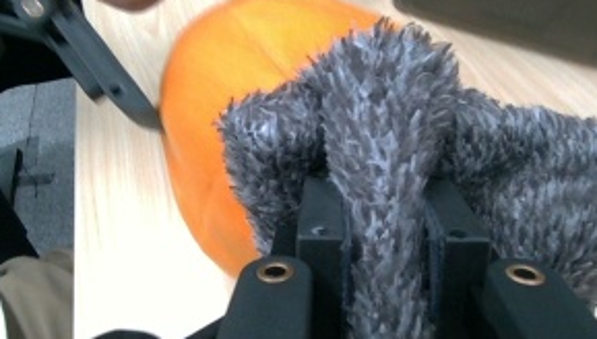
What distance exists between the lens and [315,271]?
72mm

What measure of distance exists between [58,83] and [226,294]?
1738 millimetres

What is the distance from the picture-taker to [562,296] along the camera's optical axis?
6.0 centimetres

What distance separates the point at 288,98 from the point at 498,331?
5.9 centimetres

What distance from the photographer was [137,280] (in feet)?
0.76

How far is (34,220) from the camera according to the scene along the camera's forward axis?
1264 mm

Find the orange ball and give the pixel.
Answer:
[232,65]

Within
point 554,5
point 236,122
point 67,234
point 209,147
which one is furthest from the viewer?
point 67,234

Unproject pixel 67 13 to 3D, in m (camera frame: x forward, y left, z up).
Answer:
(0.143, 0.071, 0.048)

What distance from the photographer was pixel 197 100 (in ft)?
0.44

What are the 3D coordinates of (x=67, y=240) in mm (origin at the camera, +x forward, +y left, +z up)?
(1189, 590, -183)

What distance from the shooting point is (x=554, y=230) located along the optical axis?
3.20 inches

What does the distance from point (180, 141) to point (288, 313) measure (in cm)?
10.0

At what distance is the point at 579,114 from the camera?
24.8cm

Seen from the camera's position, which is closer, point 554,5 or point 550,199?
point 550,199

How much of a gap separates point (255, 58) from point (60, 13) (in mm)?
67

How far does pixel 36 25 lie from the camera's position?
14.5 cm

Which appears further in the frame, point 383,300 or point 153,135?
point 153,135

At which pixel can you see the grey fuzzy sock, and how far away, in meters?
[387, 114], 0.084 meters
